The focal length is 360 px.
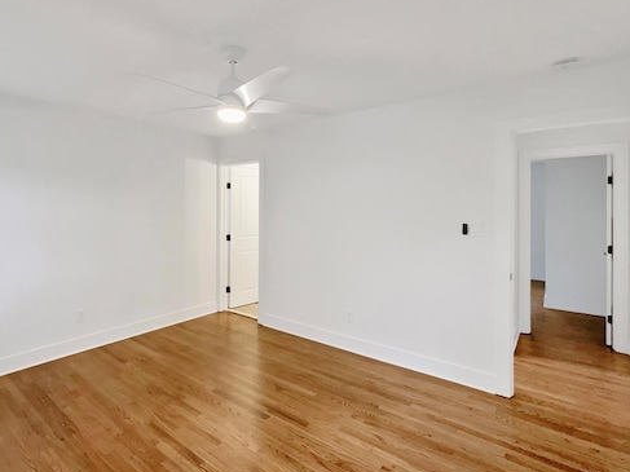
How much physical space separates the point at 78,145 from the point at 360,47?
298 cm

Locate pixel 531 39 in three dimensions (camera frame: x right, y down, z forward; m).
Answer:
(1.26, -1.16, 2.24)

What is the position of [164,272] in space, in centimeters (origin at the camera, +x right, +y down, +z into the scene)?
(-191, 46, 435)

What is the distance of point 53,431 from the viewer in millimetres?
2280

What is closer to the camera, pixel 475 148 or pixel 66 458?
pixel 66 458

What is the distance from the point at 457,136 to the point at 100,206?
3.60 m

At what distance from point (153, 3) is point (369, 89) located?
1.86 metres

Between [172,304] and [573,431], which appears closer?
[573,431]

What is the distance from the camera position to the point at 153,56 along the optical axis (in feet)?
7.35

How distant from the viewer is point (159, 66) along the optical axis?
240cm

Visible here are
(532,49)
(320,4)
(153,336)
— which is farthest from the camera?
(153,336)

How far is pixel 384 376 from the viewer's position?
3323 millimetres

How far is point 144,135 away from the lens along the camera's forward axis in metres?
4.01

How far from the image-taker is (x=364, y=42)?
2.18m

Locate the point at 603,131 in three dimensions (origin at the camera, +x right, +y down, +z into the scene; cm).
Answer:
(289, -107, 394)

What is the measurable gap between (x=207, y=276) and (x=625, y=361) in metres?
4.72

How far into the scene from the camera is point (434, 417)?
270cm

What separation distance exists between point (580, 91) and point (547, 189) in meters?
3.61

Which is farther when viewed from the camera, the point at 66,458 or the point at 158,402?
the point at 158,402

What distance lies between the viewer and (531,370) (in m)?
3.60

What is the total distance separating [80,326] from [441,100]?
4.19m

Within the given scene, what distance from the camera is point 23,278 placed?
3.13m

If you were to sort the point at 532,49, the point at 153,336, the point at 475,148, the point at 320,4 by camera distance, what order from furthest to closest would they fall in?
the point at 153,336, the point at 475,148, the point at 532,49, the point at 320,4
